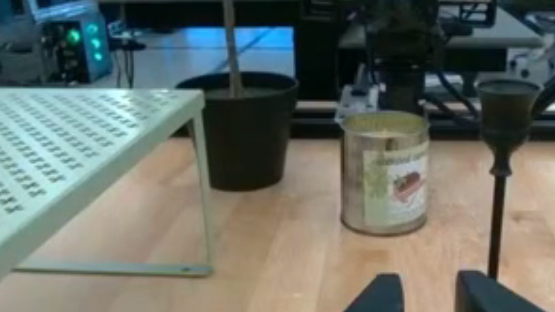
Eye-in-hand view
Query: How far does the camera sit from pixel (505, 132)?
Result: 27.4 cm
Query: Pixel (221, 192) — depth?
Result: 62.6 cm
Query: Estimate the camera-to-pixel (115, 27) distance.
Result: 119.6 cm
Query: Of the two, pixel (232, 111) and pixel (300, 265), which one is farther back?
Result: Pixel (232, 111)
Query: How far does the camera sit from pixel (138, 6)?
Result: 114.2 cm
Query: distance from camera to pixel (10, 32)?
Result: 398.6 cm
